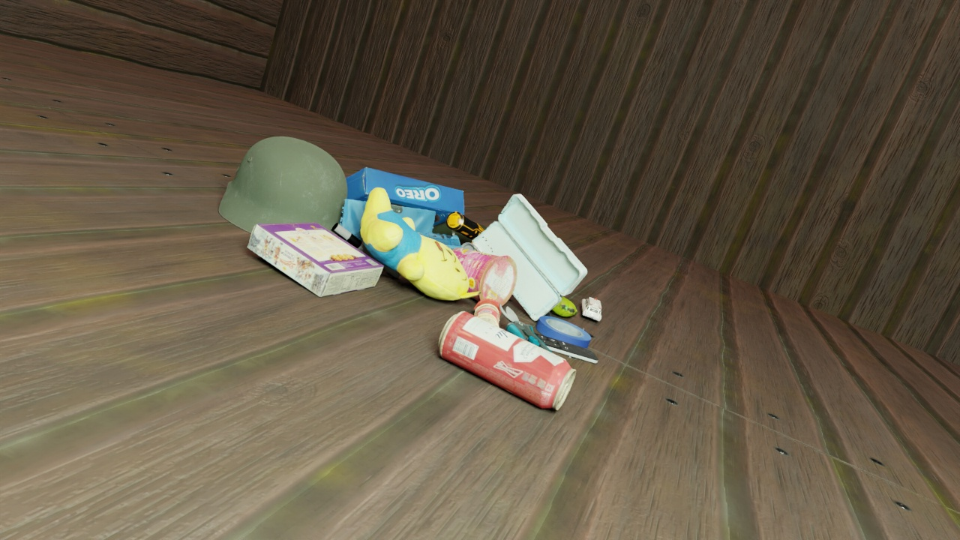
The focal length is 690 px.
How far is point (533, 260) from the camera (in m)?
1.197
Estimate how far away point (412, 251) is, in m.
1.069
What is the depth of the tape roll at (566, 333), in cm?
116.9
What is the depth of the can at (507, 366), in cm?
86.1
